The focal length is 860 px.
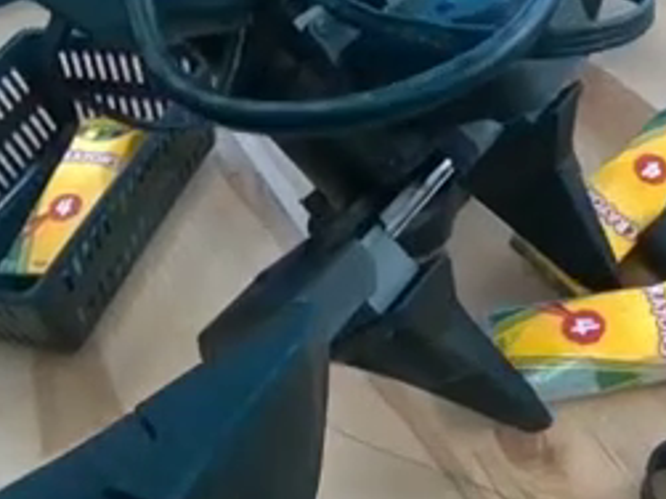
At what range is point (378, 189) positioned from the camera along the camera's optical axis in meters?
0.264

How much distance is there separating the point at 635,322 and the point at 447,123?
0.333ft

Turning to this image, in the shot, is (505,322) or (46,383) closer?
(505,322)

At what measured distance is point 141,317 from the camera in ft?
1.219

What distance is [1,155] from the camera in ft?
1.402

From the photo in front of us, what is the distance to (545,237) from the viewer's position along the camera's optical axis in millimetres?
324

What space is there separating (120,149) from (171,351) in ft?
0.360

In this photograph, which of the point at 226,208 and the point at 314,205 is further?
the point at 226,208

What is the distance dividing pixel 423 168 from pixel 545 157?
2.55 inches

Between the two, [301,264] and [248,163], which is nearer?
[301,264]

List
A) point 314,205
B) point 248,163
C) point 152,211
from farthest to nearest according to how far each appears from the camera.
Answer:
point 248,163
point 152,211
point 314,205

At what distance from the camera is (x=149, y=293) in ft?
1.247

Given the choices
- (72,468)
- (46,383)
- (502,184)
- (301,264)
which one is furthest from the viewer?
(46,383)

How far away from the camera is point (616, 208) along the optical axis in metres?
0.334

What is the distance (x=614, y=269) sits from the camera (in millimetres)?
314

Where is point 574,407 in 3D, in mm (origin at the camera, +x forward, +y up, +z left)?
(301, -56, -86)

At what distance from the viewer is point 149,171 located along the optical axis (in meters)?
0.376

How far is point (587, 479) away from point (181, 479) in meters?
0.245

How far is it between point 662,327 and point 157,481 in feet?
0.853

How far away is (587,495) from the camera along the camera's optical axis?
279 mm

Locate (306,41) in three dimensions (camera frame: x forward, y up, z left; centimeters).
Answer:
(24.9, 6.0, 0.7)

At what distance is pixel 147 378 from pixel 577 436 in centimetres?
16.5

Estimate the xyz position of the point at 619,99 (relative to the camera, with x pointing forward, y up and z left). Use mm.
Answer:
(405, 73, -141)
